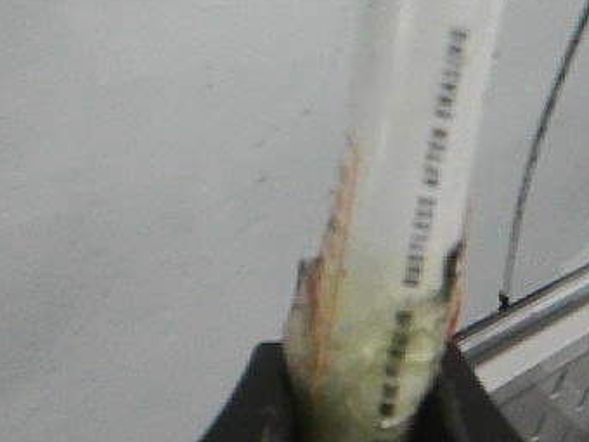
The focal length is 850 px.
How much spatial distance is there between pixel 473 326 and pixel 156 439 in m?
0.14

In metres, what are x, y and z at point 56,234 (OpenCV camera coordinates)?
(-0.051, 0.003, 0.189)

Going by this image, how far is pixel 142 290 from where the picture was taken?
0.708 feet

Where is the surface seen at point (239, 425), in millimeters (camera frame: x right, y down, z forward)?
(-6, 21, 91)

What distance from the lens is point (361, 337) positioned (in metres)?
0.10

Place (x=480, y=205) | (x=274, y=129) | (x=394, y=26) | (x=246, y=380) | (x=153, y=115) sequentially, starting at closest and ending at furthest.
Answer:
(x=394, y=26) < (x=246, y=380) < (x=153, y=115) < (x=274, y=129) < (x=480, y=205)

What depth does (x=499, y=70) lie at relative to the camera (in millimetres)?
243

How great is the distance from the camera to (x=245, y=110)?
0.20m

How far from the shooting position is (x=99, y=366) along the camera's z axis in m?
0.23

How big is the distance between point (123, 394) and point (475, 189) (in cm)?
12.6

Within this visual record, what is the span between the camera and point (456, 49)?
0.08 meters

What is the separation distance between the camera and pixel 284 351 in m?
0.11

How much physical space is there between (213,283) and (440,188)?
14.9cm

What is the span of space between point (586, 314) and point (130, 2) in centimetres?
32.7

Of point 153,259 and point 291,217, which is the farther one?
point 291,217

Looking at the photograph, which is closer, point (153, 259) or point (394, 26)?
point (394, 26)

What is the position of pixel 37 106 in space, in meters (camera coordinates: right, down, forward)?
(-0.049, -0.022, 0.166)

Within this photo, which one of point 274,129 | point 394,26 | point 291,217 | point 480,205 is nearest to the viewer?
point 394,26

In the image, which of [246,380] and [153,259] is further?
[153,259]

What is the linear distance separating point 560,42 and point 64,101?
0.504 ft

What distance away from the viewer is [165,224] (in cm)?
20.5

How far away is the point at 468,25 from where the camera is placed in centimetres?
7.9

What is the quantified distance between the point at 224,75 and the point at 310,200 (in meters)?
0.06
